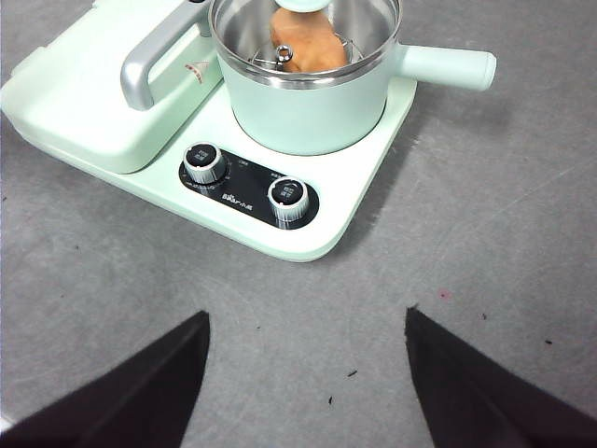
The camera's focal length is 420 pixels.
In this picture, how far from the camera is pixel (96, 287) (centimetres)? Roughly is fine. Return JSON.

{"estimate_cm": 39}

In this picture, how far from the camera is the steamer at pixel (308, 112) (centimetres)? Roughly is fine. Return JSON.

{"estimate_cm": 34}

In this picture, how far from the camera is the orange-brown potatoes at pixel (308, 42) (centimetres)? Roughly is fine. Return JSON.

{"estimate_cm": 35}

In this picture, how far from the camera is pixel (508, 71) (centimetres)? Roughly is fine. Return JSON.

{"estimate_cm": 51}

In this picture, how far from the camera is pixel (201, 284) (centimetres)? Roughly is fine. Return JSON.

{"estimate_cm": 39}

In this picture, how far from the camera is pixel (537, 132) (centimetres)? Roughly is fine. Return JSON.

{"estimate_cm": 46}

